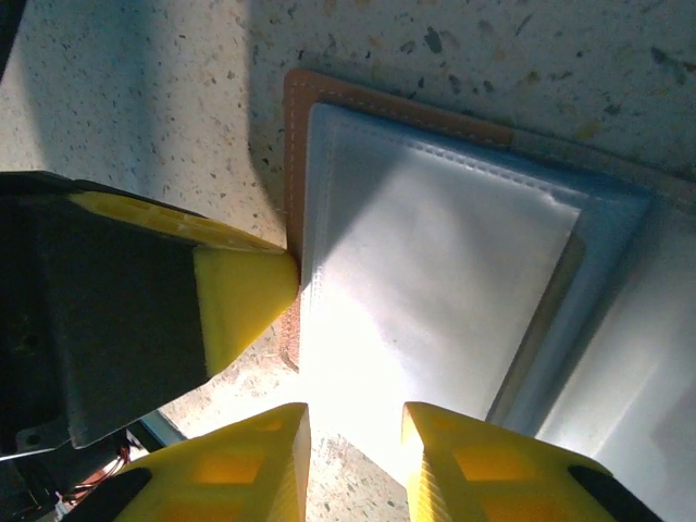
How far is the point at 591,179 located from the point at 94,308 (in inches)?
4.06

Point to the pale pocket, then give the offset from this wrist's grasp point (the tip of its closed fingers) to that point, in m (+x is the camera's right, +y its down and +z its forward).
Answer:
(435, 294), offset (0.018, -0.028, 0.003)

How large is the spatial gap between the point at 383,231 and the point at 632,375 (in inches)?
2.27

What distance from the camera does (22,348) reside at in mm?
97

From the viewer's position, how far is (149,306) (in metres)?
0.098

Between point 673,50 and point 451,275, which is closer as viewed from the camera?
point 673,50

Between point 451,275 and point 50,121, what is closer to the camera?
point 451,275

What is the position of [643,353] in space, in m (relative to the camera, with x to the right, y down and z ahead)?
(0.054, 0.016, 0.078)

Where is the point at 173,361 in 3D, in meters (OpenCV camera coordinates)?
(-0.043, 0.024, 0.104)

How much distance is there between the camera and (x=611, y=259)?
74 mm

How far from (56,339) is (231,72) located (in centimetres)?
8.5

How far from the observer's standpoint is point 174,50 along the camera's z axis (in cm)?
13.8

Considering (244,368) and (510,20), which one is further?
(244,368)

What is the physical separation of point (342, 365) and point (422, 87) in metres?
0.081

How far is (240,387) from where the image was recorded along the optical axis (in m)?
0.206

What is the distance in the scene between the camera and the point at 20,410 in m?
0.101

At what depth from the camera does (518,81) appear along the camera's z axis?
0.253ft

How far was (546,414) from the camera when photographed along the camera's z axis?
0.095 m
